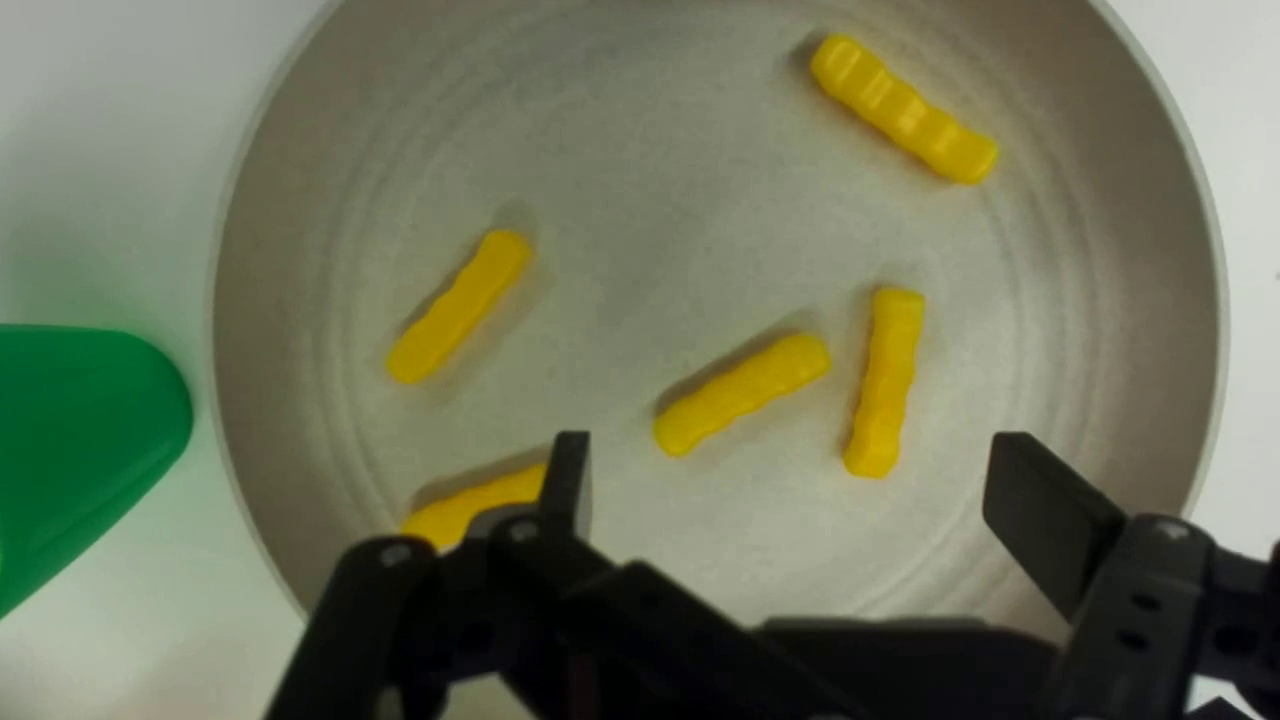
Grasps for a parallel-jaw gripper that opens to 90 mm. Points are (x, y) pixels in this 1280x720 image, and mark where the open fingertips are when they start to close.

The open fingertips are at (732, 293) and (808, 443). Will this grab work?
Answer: Yes

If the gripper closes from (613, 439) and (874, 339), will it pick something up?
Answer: No

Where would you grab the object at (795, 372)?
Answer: [[680, 323], [786, 457]]

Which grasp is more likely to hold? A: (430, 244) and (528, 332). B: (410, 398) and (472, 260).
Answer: A

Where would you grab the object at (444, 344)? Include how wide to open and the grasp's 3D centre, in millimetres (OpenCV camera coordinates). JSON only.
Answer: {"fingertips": [[416, 265], [509, 349]], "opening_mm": 35, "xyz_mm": [-52, -16, 210]}

